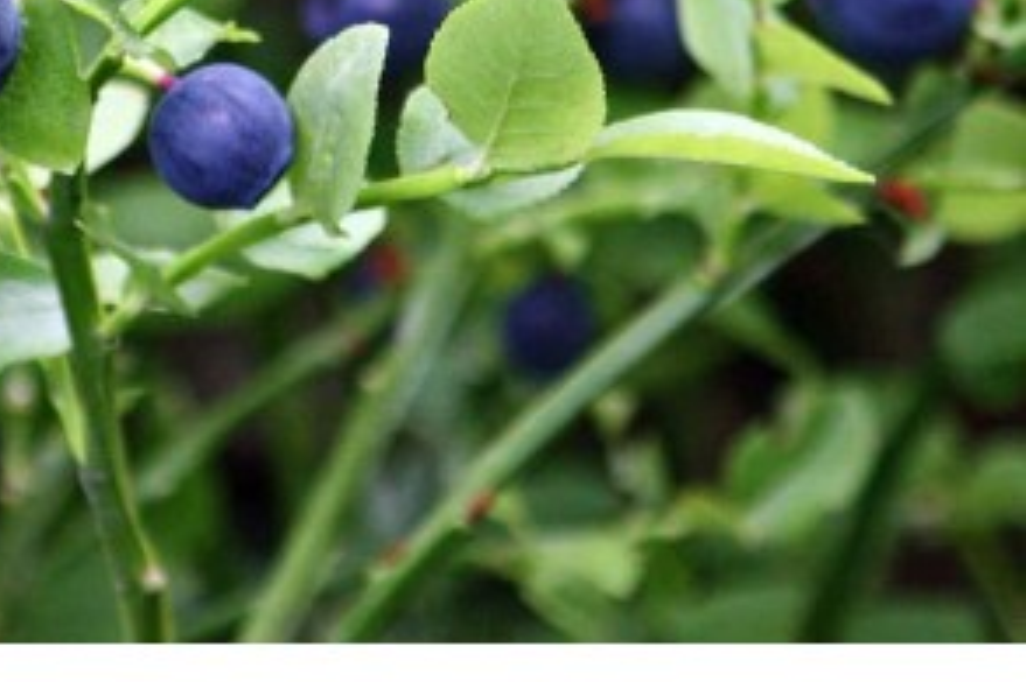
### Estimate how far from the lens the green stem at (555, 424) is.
approx. 0.251m

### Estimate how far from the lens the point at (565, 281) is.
approx. 0.299m

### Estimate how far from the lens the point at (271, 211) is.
approx. 0.214m

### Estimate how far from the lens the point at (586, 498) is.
approx. 0.327m

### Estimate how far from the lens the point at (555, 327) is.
approx. 0.298m

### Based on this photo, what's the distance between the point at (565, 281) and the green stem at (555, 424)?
approx. 0.049m

